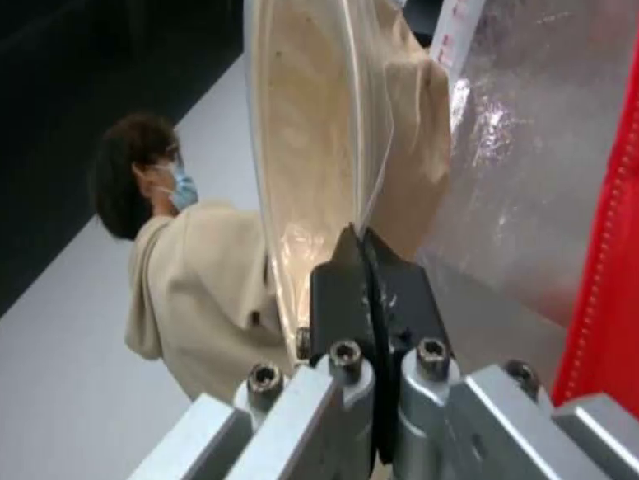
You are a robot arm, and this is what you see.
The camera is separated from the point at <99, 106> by 140 inches.
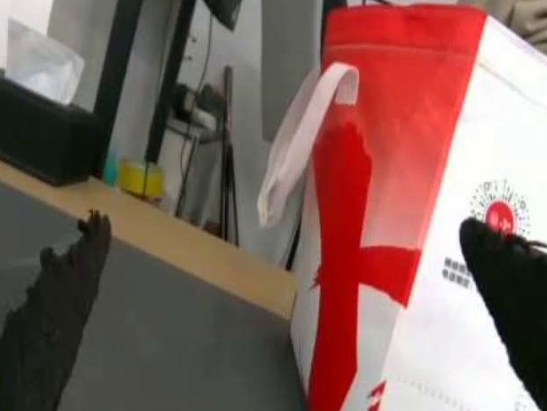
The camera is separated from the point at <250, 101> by 115 inches.
